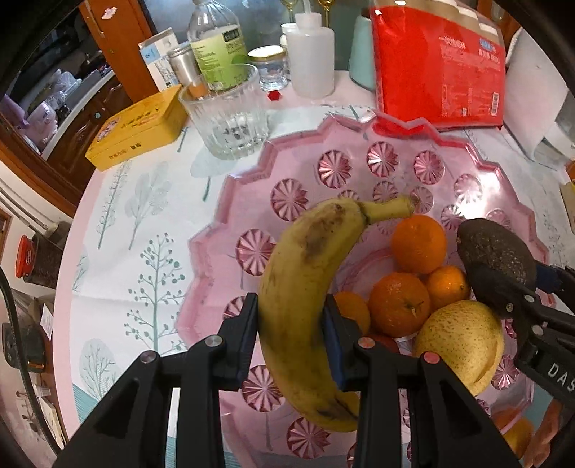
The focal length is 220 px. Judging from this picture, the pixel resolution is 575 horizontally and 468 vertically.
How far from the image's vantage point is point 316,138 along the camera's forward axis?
0.150m

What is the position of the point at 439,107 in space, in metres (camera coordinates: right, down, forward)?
(0.177, -0.150, 0.182)

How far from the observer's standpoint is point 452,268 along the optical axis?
12.9 cm

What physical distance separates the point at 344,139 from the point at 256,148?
0.375 feet

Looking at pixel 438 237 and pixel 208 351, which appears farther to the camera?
pixel 438 237

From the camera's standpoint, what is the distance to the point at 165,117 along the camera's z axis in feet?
0.773

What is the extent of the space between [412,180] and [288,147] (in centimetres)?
10.8

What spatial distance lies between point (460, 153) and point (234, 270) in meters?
0.201

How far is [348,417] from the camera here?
0.086 m

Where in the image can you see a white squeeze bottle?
[313, 54]

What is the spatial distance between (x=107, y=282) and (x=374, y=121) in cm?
31.2

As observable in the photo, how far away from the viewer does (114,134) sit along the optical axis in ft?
0.781

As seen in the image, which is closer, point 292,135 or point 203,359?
point 203,359

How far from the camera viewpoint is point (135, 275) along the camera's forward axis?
7.43 inches

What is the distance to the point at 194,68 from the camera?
246mm

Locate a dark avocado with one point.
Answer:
(497, 252)

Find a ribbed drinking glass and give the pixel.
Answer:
(226, 115)

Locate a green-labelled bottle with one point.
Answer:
[216,47]

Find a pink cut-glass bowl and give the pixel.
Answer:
(288,202)

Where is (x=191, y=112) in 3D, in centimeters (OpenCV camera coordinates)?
(-9.0, -11.6, 17.3)

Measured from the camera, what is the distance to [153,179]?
0.241 m

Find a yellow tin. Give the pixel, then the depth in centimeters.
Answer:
[140, 126], 23.0 centimeters

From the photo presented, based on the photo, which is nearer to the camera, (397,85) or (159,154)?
(397,85)
